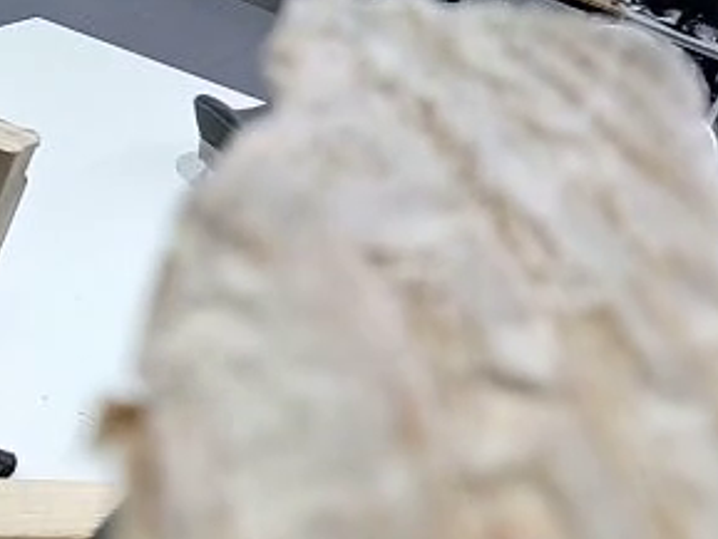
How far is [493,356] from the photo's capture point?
8.0 cm

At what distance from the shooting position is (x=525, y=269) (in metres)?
0.083

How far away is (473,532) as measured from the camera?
0.264ft

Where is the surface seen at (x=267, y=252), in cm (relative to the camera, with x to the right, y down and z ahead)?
(-1.0, -0.2, 8.7)

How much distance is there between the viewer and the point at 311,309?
84 millimetres

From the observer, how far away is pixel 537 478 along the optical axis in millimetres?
79

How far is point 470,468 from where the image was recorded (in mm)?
79

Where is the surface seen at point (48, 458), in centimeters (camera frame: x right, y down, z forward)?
(-15.6, 9.7, 41.1)

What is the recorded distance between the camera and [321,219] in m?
0.094

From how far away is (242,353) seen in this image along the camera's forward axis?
8.2 centimetres

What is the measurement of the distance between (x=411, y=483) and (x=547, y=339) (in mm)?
21

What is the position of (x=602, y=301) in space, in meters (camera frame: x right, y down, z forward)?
(0.027, 0.004, 0.082)

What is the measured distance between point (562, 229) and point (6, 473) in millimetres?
375

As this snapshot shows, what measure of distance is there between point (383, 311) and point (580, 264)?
2.3cm

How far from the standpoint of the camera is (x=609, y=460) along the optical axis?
78mm
